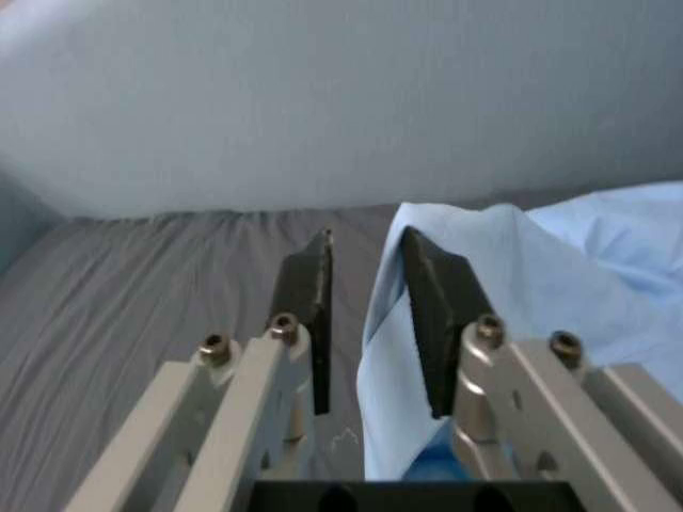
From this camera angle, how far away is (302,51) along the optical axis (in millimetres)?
468

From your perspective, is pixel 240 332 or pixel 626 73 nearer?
pixel 626 73

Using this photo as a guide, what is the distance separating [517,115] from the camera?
424 millimetres

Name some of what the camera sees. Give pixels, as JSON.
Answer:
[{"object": "garment", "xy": [534, 277]}]

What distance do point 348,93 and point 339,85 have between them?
1.4 cm

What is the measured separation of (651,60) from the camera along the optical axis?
1.146ft

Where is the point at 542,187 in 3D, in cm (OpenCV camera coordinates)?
(27.7, -7.1, 46.9)

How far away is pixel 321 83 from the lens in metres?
0.485

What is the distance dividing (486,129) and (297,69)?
26.1 centimetres

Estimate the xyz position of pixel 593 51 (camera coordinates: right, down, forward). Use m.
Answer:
(0.266, -0.160, 0.360)

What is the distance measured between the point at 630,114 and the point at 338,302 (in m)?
0.376

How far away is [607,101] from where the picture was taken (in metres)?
0.383

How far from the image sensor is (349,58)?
17.75 inches

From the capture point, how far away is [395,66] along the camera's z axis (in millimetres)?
437

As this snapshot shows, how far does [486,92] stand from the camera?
1.376ft

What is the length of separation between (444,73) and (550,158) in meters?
0.161
